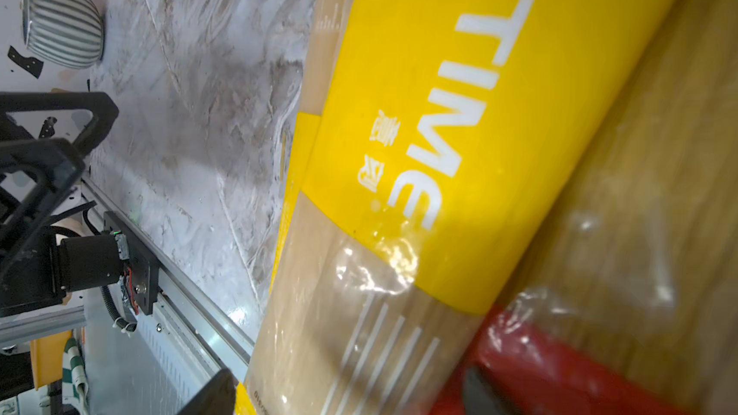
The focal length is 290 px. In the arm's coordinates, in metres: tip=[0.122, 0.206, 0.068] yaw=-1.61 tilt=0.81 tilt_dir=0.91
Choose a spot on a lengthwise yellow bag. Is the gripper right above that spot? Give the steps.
Lengthwise yellow bag: at (489, 57)
Where the gripper would land: (355, 376)
Offset right in the picture ≈ 0.042 m
Offset up in the picture ≈ 0.087 m
Picture right, in the arm's axes = (cos(yaw), sin(yaw)) = (cos(-1.61), sin(-1.61)) = (-0.039, -0.999)
Picture up, in the arm's axes = (-sin(yaw), cos(yaw)) = (0.999, -0.039)
Move = offset right * picture right + offset up * picture up = 0.042 * (-0.039, -0.999) + 0.087 * (0.999, -0.039) = (0.085, -0.045) m
Target = tip + move = (0.122, 0.206) + (0.085, -0.045) = (0.207, 0.161) m
Length of the move = sqrt(0.085^2 + (-0.045)^2) = 0.096 m
Lined up (within 0.02 m)? 0.096 >= 0.02, so no
